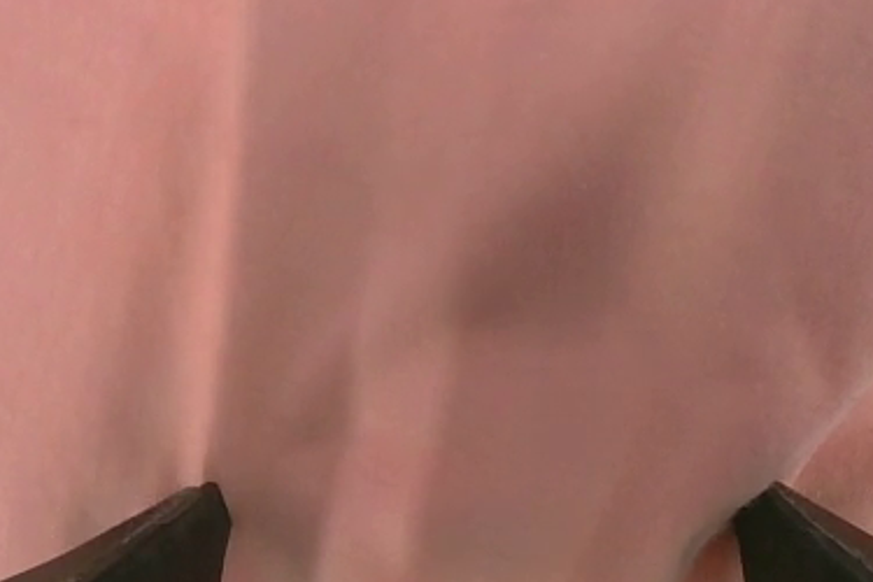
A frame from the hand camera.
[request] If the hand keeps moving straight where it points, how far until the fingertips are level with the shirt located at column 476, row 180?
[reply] approx. 0.029 metres
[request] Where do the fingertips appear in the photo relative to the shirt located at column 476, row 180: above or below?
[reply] below
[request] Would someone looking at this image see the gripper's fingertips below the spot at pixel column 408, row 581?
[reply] no
